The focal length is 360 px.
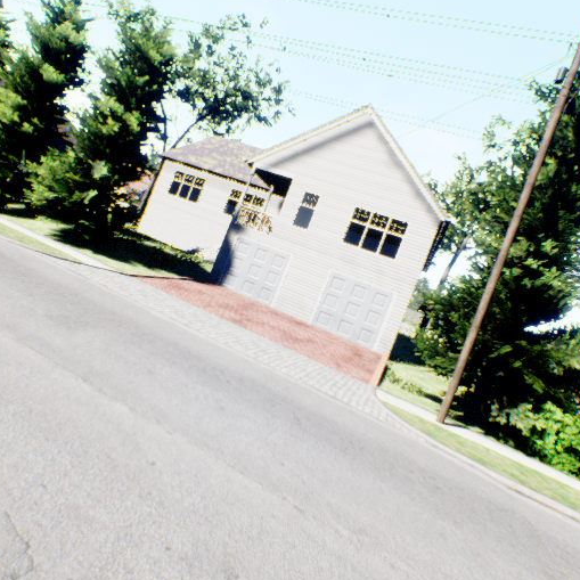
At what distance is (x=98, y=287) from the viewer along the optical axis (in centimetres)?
1007

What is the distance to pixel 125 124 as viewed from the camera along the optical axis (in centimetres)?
1568

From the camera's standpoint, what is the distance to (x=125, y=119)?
15.8m

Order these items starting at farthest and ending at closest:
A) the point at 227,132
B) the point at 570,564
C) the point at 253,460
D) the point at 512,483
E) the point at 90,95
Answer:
the point at 227,132, the point at 90,95, the point at 512,483, the point at 570,564, the point at 253,460

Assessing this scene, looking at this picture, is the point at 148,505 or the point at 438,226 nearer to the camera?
the point at 148,505

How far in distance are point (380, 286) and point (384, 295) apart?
0.48 metres

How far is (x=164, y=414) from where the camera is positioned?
15.0ft

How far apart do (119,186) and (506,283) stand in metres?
16.8

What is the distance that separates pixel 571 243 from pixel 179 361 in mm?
10808

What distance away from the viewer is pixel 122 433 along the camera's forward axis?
3.84m

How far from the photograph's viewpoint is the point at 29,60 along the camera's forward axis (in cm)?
1739

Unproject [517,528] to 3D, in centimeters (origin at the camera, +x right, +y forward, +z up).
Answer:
(326, 526, -339)

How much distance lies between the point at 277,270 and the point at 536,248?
38.2 ft

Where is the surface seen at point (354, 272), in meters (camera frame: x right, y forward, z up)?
(3.19, 17.68, 0.86)

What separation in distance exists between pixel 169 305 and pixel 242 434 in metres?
7.14

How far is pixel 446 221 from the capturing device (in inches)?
641

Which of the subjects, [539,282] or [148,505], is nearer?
[148,505]

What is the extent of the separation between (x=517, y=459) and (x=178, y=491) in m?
8.93

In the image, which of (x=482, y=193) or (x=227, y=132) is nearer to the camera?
(x=482, y=193)

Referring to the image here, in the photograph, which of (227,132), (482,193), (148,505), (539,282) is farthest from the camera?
(227,132)

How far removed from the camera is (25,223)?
55.5 feet

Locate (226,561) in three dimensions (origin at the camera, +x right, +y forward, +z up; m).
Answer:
(-0.46, 2.76, -1.98)

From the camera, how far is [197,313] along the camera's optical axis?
1176 centimetres
